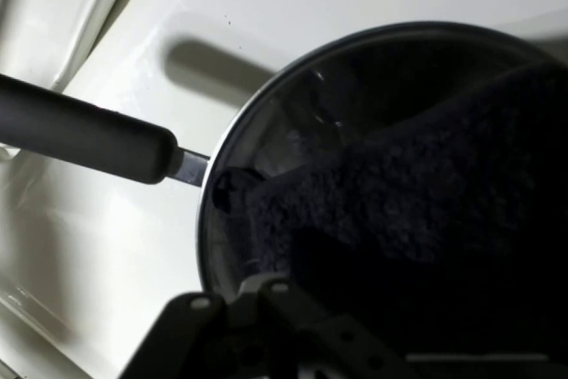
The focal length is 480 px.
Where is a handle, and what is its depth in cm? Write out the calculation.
Position in the image: (44, 114)
Opposite edges: (43, 155), (63, 95)
Apparent span = sqrt((63 - 43)**2 + (155 - 95)**2) = 63 px
True span ~ 2.7 cm
Distance = focal length * true span / apparent span = 480 * 2.7 / 63 = 20.6 cm
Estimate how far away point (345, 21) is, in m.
0.300
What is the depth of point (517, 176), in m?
0.145
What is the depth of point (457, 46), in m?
0.184
